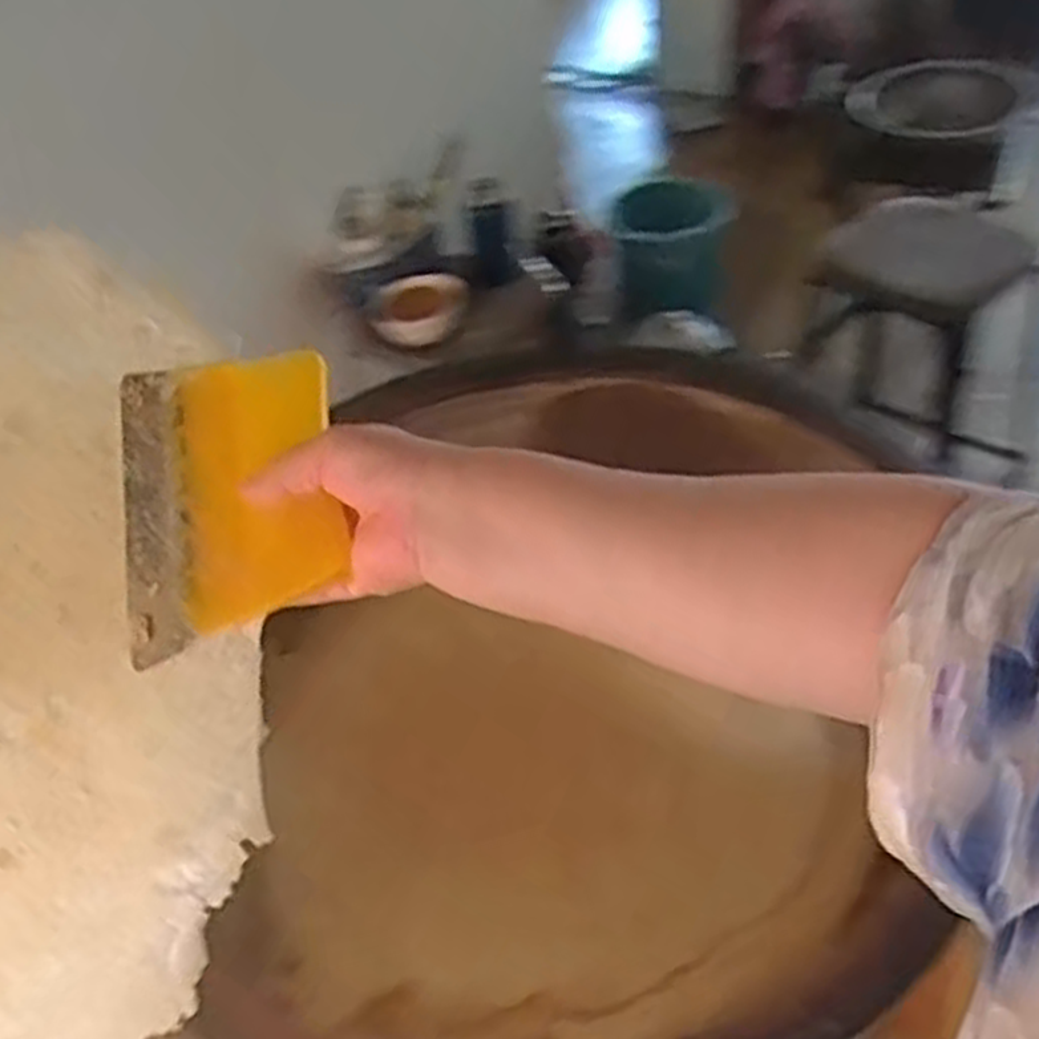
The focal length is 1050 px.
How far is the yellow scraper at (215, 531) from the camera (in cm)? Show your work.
Opposite edges: (166, 369), (166, 660)
True span ~ 14.3 cm
Span in the image = 660 - 369 = 291 px
Depth = focal length * true span / span in the image = 1050 * 14.3 / 291 = 51.6 cm
